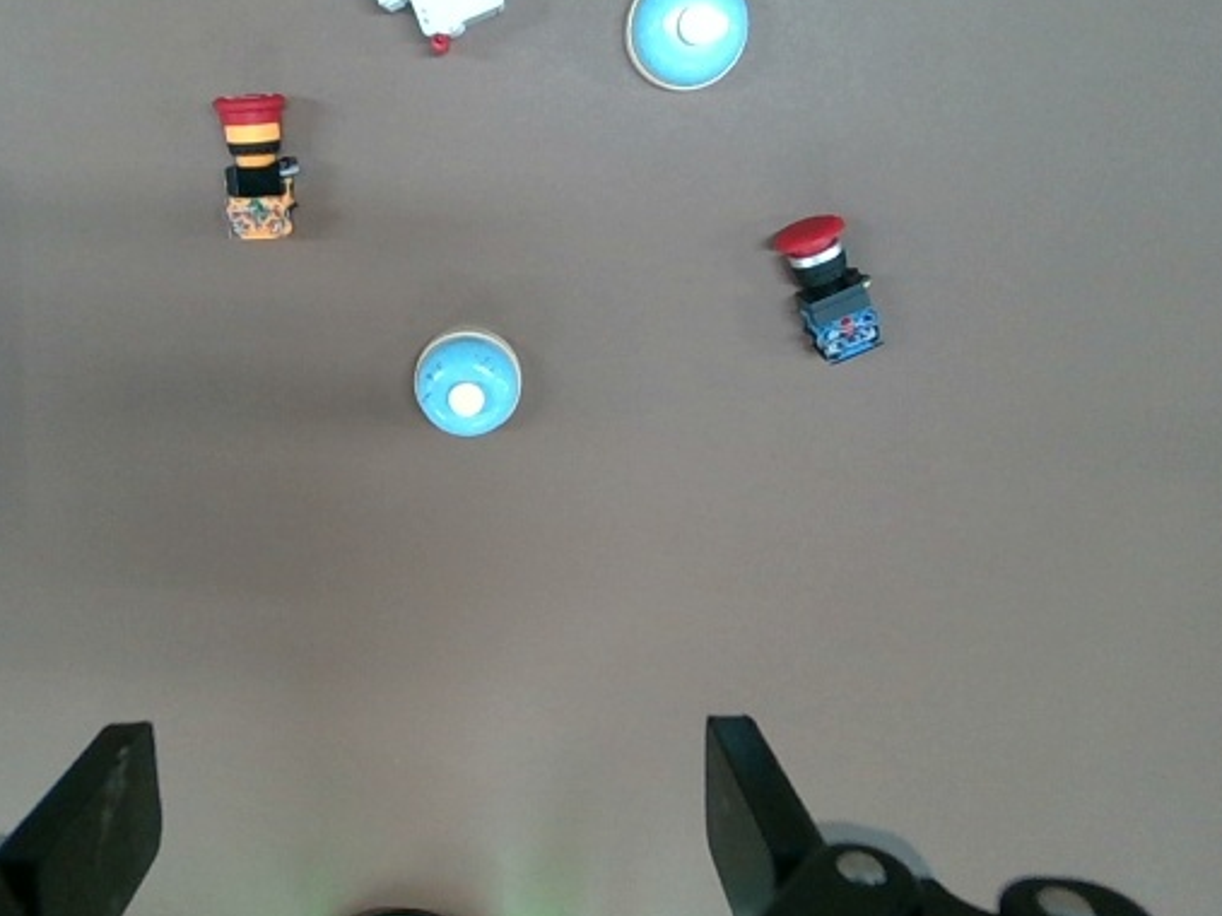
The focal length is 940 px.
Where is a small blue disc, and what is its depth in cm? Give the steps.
Pixel: (688, 25)
Opposite edges: (627, 27), (748, 27)
Apparent size = 748 - 627 = 121 px
Real size ~ 6.1 cm
Depth = focal length * real size / apparent size = 940 * 6.1 / 121 = 47.4 cm
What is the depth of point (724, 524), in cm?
58.3
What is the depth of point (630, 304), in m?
0.544
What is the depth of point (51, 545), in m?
0.605
